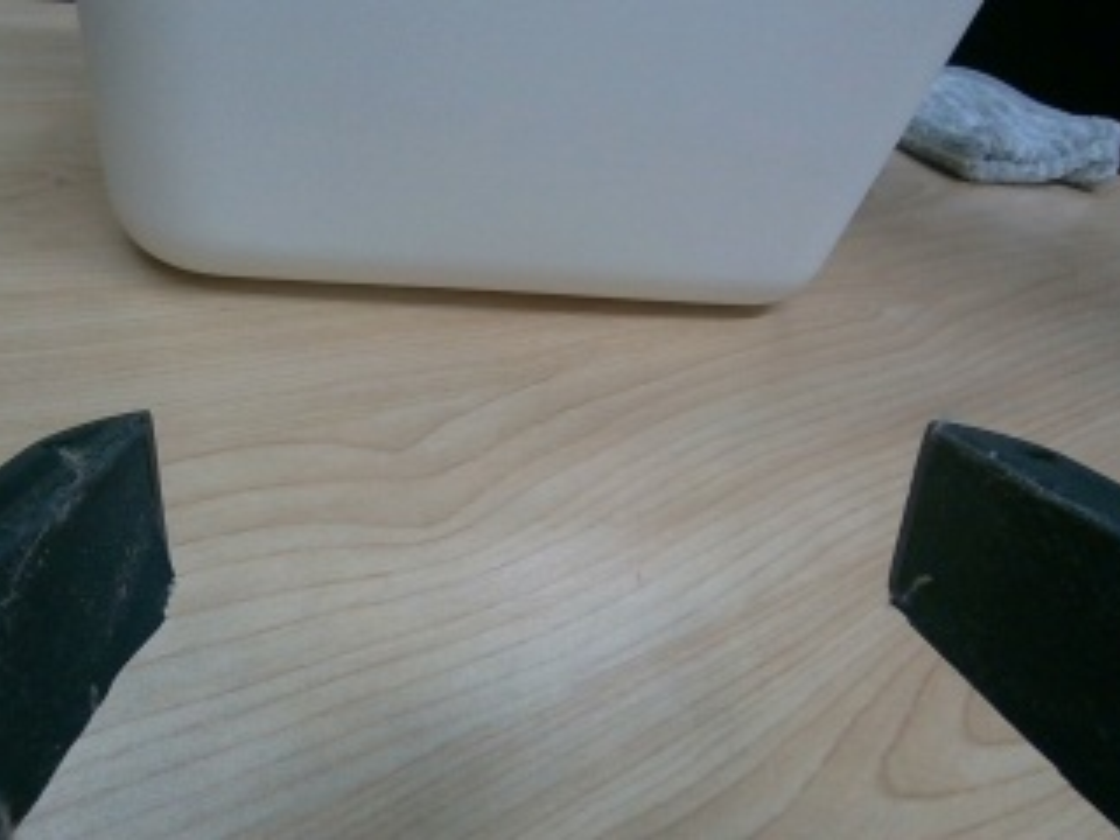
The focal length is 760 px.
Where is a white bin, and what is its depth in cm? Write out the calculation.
Position in the image: (568, 148)
Edge pixels: (103, 152), (887, 152)
Size in pixels = 887 - 103 = 784 px
Real size ≈ 22.5 cm
Distance = focal length × real size / size in pixels = 760 × 22.5 / 784 = 21.8 cm
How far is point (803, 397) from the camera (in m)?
0.25
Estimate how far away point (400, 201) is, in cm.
21.4
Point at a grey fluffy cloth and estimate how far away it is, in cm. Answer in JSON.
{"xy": [985, 131], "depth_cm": 45.1}
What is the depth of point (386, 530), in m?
0.17
